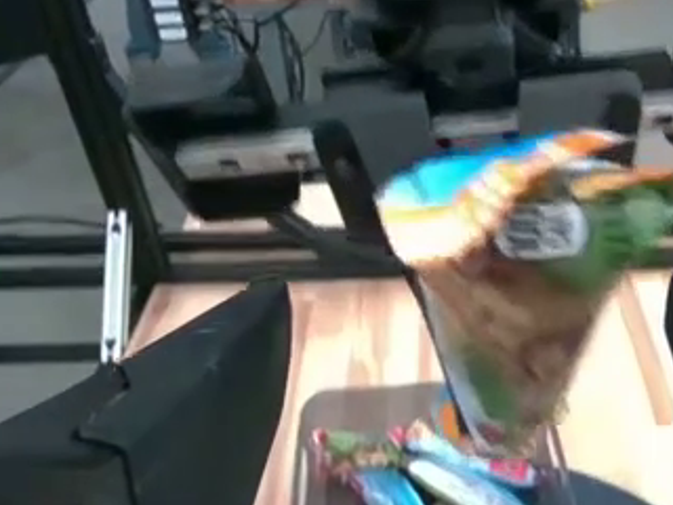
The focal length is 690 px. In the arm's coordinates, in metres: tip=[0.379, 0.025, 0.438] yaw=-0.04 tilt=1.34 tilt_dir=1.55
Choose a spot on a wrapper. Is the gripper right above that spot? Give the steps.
Wrapper: at (522, 221)
Spot straight below the gripper: (497, 310)
Offset right in the image: about 0.003 m
Offset up in the image: about -0.011 m (measured in the arm's xy plane; from this camera angle, the point appears above the landing spot)
Image right, in the arm's axes = (cos(yaw), sin(yaw)) = (cos(-0.04), sin(-0.04)) = (0.999, -0.040)
Image up, in the arm's axes = (-sin(yaw), cos(yaw)) = (0.040, 0.999)
Move = offset right * image right + offset up * image up = 0.003 * (0.999, -0.040) + (-0.011) * (0.040, 0.999) = (0.003, -0.011) m
Goal = tip + move = (0.379, 0.025) + (0.003, -0.011) = (0.382, 0.014) m
Distance to move = sqrt(0.003^2 + (-0.011)^2) = 0.011 m
Lined up (within 0.02 m)? 0.011 < 0.02, so yes
